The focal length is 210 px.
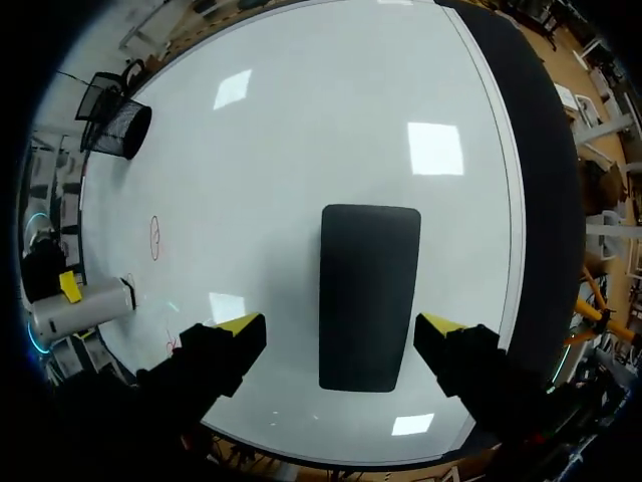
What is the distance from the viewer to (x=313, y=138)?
136mm

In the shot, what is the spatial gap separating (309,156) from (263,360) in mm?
171

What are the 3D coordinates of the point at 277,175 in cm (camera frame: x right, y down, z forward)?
(-4.2, -4.7, 14.1)

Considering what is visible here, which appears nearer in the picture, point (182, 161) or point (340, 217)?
point (340, 217)

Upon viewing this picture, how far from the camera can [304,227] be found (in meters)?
0.14

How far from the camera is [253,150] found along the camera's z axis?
14.3cm

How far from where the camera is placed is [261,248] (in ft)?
0.48

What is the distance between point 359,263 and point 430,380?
0.426 ft

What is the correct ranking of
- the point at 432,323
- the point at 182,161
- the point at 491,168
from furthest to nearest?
the point at 182,161 > the point at 491,168 > the point at 432,323

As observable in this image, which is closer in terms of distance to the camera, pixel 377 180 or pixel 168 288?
pixel 377 180

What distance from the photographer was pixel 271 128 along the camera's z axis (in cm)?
14.0

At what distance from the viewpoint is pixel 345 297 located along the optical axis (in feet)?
0.33

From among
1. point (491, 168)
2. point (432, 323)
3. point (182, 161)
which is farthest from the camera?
point (182, 161)

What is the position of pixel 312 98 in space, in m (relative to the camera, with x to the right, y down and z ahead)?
(-0.018, -0.107, 0.133)

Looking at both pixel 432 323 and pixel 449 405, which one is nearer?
pixel 432 323

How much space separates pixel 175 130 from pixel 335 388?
278 millimetres

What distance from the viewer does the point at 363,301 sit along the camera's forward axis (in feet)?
0.33

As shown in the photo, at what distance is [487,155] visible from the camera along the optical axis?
116mm

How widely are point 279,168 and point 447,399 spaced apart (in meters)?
0.24

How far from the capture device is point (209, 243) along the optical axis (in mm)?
155

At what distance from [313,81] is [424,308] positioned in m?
0.19

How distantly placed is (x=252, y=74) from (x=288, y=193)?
0.422 feet

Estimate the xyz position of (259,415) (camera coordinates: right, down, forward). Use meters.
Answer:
(-0.087, 0.198, 0.168)
